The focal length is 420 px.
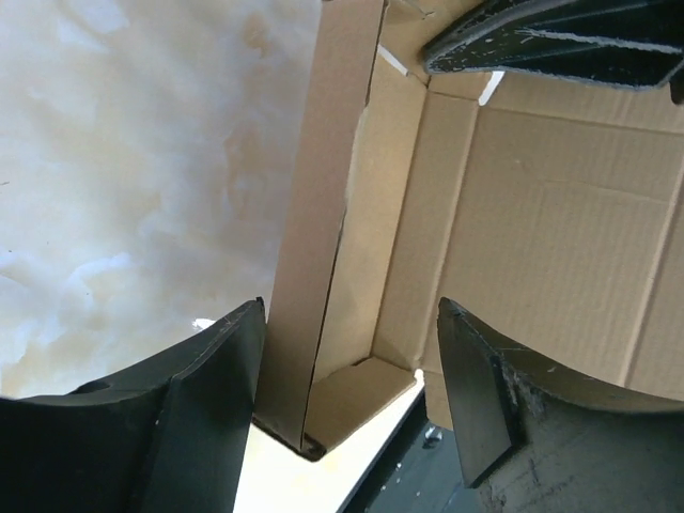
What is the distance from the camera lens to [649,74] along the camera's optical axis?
0.136 meters

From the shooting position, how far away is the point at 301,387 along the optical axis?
120 millimetres

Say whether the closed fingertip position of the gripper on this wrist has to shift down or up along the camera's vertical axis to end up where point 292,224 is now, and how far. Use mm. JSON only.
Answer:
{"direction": "up", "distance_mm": 28}

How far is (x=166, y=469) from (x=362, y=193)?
11.8cm

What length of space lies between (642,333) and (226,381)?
0.505 feet

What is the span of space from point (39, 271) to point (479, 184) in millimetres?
172

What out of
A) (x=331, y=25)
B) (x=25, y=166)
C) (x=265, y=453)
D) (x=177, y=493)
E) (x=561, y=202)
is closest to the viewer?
(x=177, y=493)

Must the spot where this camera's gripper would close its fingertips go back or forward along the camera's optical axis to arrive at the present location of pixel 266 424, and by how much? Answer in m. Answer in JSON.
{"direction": "back", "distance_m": 0.021}

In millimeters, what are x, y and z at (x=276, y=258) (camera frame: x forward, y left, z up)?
(193, 33, 0)

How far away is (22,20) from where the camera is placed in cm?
13.1

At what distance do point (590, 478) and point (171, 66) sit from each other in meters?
0.174

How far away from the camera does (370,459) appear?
9.80 inches

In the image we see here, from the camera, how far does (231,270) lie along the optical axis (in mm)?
182

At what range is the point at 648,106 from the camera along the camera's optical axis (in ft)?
0.508

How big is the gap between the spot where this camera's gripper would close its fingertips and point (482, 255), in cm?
6.8

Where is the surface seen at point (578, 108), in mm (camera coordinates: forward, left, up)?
(164, -92, 59)

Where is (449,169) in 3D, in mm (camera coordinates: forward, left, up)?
(184, -45, 39)

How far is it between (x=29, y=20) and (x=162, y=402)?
0.136m

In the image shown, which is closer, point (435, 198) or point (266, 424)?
point (266, 424)

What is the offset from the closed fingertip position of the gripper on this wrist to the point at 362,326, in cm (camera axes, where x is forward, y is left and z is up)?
(3.9, -0.6, -1.2)

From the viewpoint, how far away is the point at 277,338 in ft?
0.407

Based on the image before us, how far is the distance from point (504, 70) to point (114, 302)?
17.0 centimetres

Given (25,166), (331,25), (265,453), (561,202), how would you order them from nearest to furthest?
(331,25)
(25,166)
(561,202)
(265,453)

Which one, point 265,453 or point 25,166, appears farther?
point 265,453

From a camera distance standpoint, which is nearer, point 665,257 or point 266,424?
point 266,424

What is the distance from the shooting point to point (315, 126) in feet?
0.376

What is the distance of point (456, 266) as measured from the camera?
0.605 feet
